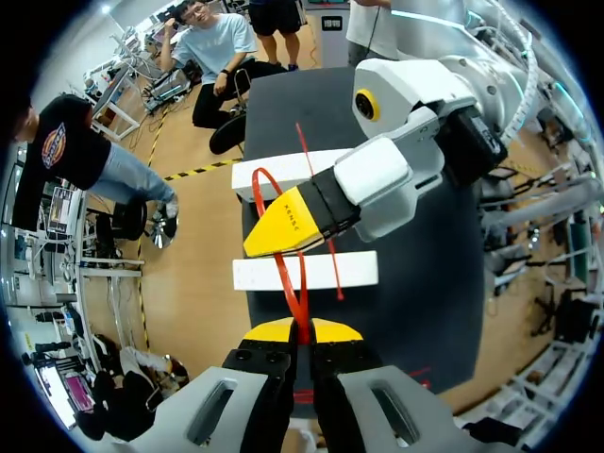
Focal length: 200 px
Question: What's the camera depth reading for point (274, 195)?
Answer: 18.7 inches.

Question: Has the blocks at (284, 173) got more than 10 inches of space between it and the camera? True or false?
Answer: True.

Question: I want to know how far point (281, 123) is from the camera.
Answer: 21.2 inches.

